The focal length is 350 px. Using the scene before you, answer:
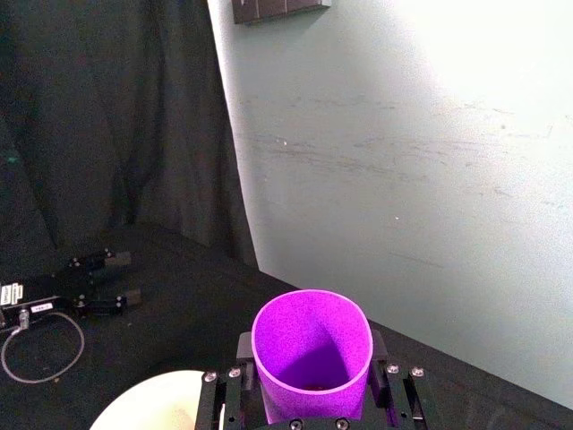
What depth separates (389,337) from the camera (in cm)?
49.1

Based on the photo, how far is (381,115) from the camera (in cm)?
71.7

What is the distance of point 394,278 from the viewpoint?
2.718 feet

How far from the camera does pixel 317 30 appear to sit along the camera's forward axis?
2.477ft

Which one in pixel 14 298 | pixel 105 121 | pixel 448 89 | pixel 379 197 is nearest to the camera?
pixel 14 298

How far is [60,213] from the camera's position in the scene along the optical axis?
0.832 metres

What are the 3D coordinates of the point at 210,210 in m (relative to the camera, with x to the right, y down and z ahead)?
(-0.218, -0.016, 1.027)

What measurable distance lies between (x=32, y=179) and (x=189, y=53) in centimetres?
47.5

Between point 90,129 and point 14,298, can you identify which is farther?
point 90,129

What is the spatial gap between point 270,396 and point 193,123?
910mm

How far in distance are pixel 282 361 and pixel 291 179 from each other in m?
0.797

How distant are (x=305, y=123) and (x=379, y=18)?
0.901 feet

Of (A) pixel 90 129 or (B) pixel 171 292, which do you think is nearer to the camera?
(B) pixel 171 292

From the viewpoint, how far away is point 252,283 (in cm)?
63.4

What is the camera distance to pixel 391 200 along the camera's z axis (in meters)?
0.766

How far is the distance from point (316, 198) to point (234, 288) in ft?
1.219

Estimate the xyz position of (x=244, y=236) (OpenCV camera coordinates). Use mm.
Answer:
(-116, 58, 1002)

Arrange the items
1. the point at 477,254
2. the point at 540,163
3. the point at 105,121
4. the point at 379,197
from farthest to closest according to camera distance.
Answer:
1. the point at 105,121
2. the point at 379,197
3. the point at 477,254
4. the point at 540,163

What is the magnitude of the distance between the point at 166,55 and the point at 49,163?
38.2cm

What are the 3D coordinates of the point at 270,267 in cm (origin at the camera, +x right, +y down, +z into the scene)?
(-4.8, 16.7, 114.0)

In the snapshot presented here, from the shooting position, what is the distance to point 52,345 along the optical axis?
51.8 centimetres

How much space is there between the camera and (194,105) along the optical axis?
939mm

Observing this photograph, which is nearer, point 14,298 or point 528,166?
point 14,298
